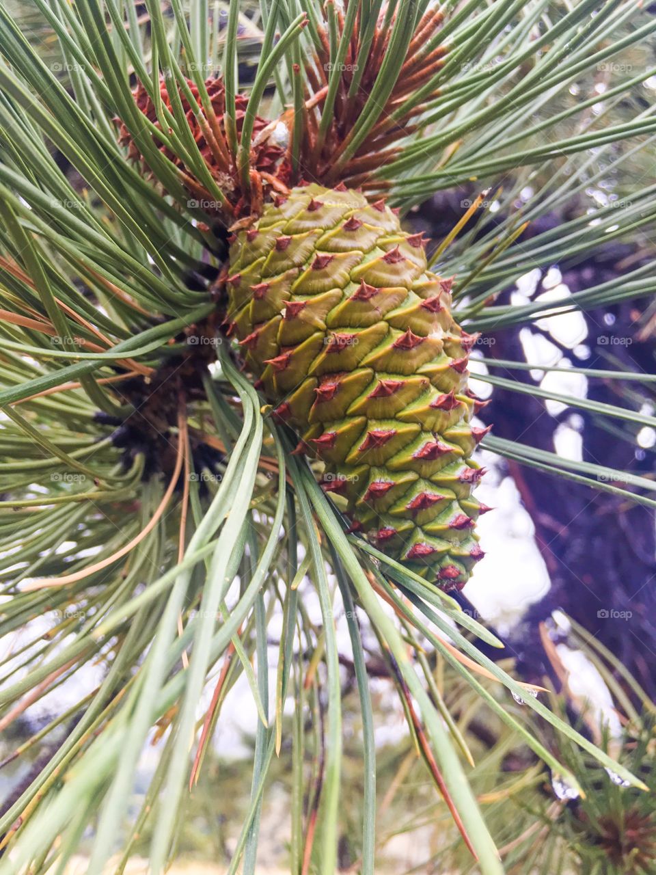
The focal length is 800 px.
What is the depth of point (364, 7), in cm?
16.5
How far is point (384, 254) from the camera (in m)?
0.172
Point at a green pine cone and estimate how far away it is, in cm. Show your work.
Position in the image: (364, 370)
Opposite edges: (290, 195), (458, 587)
Span in the image = √((458 - 290)² + (587 - 195)²) = 426 px
Real span ≈ 9.0 cm
Depth = focal length × real span / span in the image = 800 × 9.0 / 426 = 16.9 cm
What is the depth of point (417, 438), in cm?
16.4
